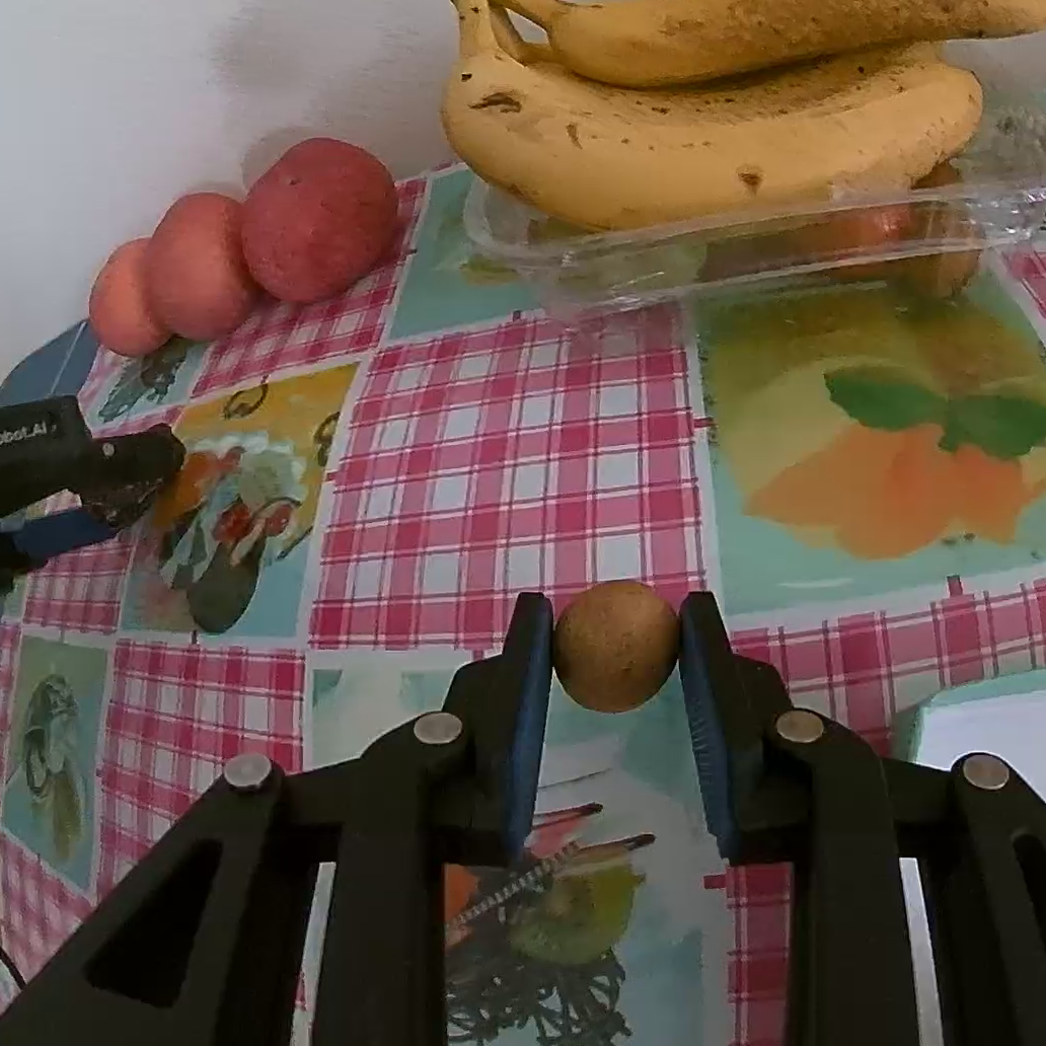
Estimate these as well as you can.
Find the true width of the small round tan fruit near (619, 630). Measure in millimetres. 26 mm
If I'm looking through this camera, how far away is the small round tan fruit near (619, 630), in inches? 4.4 in
